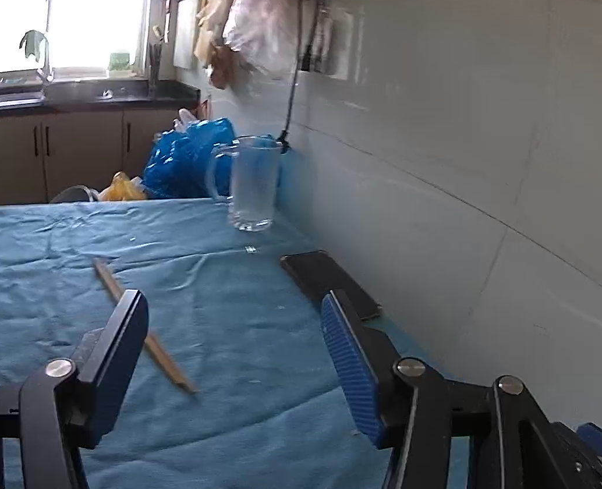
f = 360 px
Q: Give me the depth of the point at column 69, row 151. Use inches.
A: 49.0 inches, roughly.
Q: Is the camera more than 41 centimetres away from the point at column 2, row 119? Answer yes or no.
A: Yes.
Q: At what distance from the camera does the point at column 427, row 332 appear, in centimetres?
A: The point at column 427, row 332 sits about 55.1 centimetres away.
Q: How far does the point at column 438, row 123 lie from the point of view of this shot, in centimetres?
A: Looks like 48.2 centimetres.
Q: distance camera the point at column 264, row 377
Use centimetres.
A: That's 34.1 centimetres.
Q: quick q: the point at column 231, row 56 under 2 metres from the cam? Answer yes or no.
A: Yes.
